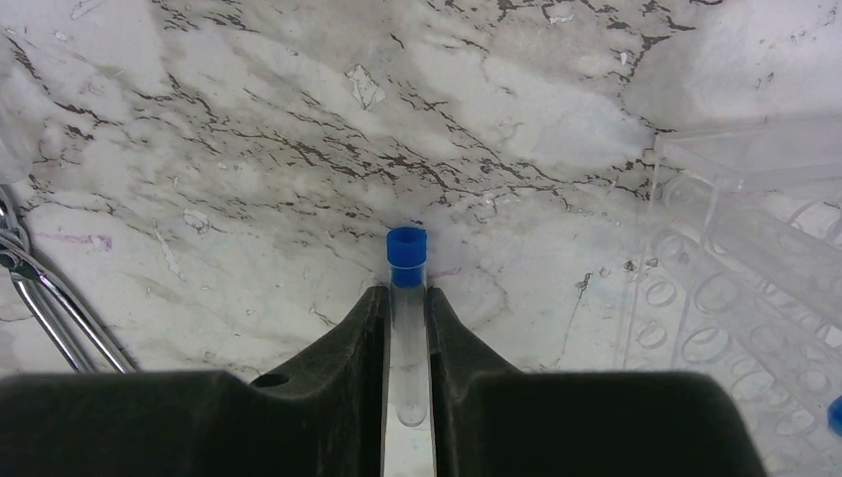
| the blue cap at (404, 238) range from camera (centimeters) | 13.9 |
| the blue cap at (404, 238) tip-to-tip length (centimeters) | 2.1 |
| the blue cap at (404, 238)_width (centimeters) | 1.2 |
